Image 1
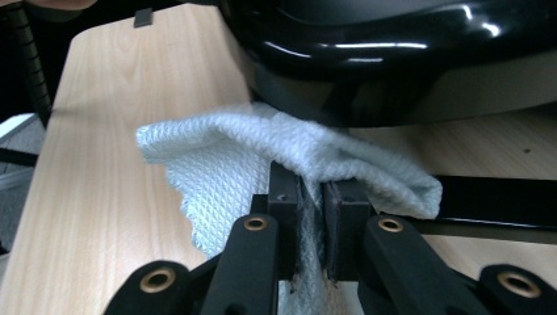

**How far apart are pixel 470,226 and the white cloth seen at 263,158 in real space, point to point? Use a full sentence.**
Measured in 3D, the distance from pixel 470,226 to the white cloth seen at 263,158 is 11.1 centimeters.

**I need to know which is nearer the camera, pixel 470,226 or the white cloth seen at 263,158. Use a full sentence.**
Out of pixel 470,226 and the white cloth seen at 263,158, closest to the camera is the white cloth seen at 263,158.

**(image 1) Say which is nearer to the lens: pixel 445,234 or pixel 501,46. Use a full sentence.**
Of pixel 445,234 and pixel 501,46, the one in front from the camera's view is pixel 501,46.

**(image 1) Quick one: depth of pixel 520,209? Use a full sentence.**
Seen from the camera, pixel 520,209 lies at a depth of 13.9 centimeters.

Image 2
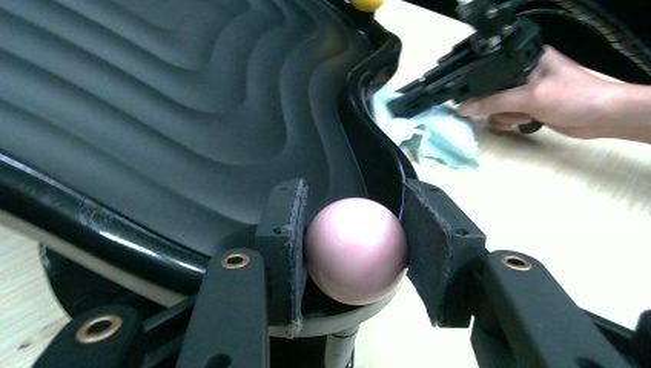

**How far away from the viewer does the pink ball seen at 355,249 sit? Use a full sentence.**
From the lens, the pink ball seen at 355,249 is about 8.9 centimeters away.

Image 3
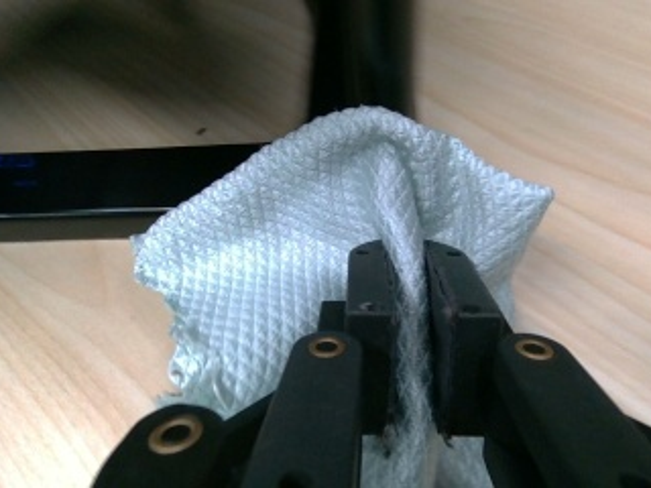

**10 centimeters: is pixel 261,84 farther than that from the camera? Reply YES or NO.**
YES.

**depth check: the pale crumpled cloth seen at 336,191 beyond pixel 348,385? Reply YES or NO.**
YES.

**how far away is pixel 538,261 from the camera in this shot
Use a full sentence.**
In this image, the depth of pixel 538,261 is roughly 12.6 centimeters.

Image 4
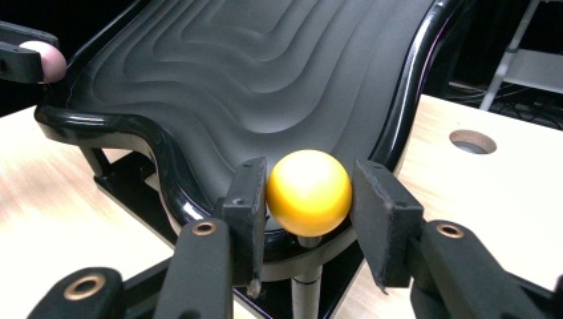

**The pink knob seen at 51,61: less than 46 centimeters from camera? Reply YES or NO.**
YES.

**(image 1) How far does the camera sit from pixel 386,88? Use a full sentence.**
From the lens, pixel 386,88 is about 8.7 centimeters away.

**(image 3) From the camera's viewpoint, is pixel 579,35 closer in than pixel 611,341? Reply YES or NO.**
NO.

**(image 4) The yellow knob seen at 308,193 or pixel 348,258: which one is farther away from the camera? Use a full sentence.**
From the camera's viewpoint, the farther of the yellow knob seen at 308,193 and pixel 348,258 is pixel 348,258.

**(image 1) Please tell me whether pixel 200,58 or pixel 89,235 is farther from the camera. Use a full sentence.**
Out of pixel 200,58 and pixel 89,235, the one further from the camera is pixel 200,58.

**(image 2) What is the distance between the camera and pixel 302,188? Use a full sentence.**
Looking through the camera, pixel 302,188 is about 10.4 centimeters away.

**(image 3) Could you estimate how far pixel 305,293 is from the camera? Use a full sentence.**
Measured from the camera, pixel 305,293 is 9.8 centimeters away.

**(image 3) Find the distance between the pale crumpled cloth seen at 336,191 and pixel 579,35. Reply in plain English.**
Straight-line distance, the pale crumpled cloth seen at 336,191 to pixel 579,35: 15.1 centimeters.

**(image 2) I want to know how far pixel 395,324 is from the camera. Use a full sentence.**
The depth at pixel 395,324 is 21.7 centimeters.

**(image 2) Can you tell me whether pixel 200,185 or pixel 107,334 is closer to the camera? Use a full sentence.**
Of pixel 200,185 and pixel 107,334, the shallower in depth is pixel 107,334.

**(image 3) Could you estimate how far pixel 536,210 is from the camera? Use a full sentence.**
The depth of pixel 536,210 is 9.9 centimeters.

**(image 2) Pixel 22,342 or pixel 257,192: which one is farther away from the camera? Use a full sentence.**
Comparing pixel 22,342 with pixel 257,192, the object at greater depth is pixel 22,342.

